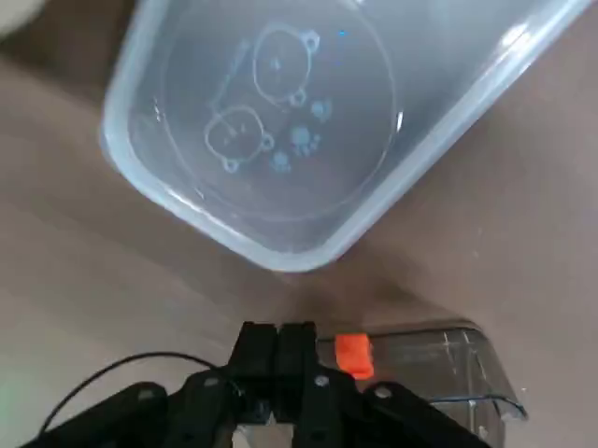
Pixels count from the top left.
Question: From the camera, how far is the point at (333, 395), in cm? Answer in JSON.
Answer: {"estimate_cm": 9.5}

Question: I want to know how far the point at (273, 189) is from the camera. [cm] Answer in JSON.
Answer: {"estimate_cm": 15.2}

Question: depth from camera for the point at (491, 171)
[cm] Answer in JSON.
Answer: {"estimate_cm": 13.8}

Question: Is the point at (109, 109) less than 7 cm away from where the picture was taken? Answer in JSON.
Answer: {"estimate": false}

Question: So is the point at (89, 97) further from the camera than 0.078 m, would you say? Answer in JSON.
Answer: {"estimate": true}

